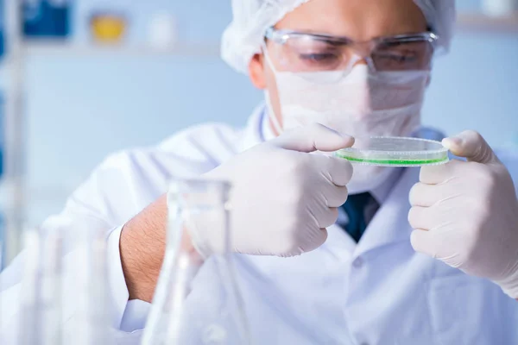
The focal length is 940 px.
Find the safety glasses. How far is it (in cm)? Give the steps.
Position in the image: (350, 52)
Endpoints: (268, 50), (432, 53)
Span in pixels = √((432 − 268)² + (53 − 50)²) = 164 px
Actual span ≈ 15.2 cm
Distance from the camera = focal length × actual span / span in pixels = 940 × 15.2 / 164 = 87.1 cm
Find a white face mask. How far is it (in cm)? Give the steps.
Position in the image: (353, 108)
Endpoints: (265, 96), (419, 116)
Span in pixels = √((419 − 265)² + (116 − 96)²) = 155 px
Actual span ≈ 14.3 cm
Distance from the camera = focal length × actual span / span in pixels = 940 × 14.3 / 155 = 86.7 cm
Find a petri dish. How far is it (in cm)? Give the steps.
Position in the image: (395, 152)
Endpoints: (335, 152), (447, 153)
Span in pixels = √((447 − 335)² + (153 − 152)²) = 112 px
Actual span ≈ 8.6 cm
Distance from the camera = focal length × actual span / span in pixels = 940 × 8.6 / 112 = 72.2 cm
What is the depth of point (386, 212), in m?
0.91
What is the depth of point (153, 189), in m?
0.96
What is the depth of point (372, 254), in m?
0.90
